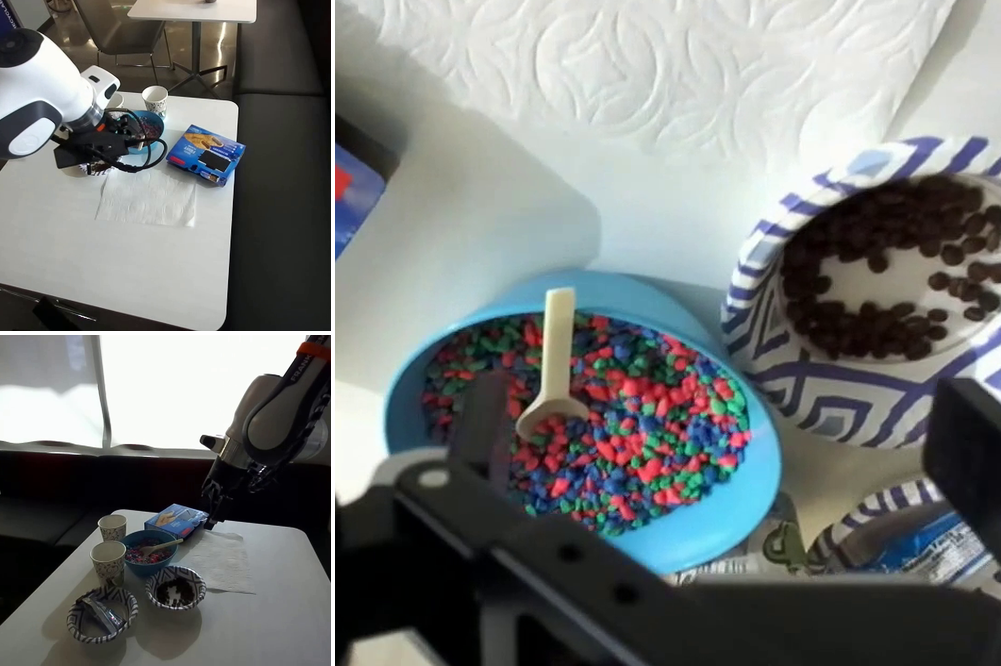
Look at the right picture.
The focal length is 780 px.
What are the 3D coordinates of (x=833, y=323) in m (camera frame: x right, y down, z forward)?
(0.073, -0.005, 0.365)

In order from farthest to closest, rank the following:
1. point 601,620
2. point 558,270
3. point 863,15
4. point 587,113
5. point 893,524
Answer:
point 893,524, point 558,270, point 587,113, point 863,15, point 601,620

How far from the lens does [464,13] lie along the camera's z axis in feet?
0.92

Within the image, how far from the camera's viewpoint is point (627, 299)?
307mm

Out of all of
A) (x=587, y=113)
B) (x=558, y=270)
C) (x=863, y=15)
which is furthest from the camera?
(x=558, y=270)

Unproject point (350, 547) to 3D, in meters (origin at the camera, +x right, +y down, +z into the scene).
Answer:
(-0.044, 0.030, 0.105)

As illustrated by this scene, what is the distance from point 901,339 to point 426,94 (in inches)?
9.14

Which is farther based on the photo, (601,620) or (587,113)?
(587,113)

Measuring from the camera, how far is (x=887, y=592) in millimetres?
100

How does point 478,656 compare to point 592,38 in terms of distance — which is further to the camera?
point 592,38

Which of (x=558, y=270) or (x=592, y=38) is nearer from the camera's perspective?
(x=592, y=38)

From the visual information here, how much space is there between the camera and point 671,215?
13.20 inches

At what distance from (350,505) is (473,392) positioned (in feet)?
0.12

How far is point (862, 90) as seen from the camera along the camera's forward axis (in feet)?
0.98

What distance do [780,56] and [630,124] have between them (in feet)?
0.20

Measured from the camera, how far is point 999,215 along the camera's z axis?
1.079 feet

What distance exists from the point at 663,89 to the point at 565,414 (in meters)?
0.16

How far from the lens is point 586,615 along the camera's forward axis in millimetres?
82

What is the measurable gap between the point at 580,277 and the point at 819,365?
0.12 meters

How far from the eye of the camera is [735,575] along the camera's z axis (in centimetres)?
37.7

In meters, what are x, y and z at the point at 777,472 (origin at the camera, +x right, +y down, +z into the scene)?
(0.045, 0.059, 0.340)

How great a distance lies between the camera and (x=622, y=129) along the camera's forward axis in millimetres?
310

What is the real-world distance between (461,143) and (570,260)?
0.07 metres
